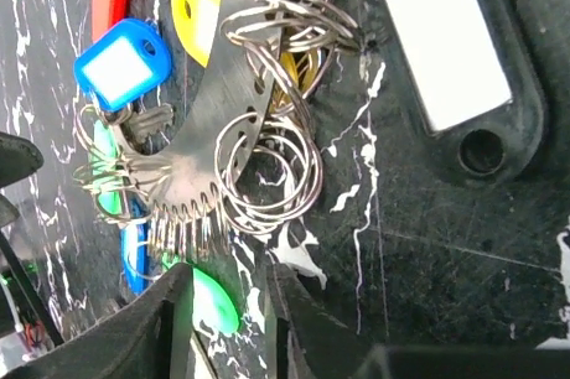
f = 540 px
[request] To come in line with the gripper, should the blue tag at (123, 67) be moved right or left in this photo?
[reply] right
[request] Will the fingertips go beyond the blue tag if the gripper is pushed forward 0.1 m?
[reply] Yes
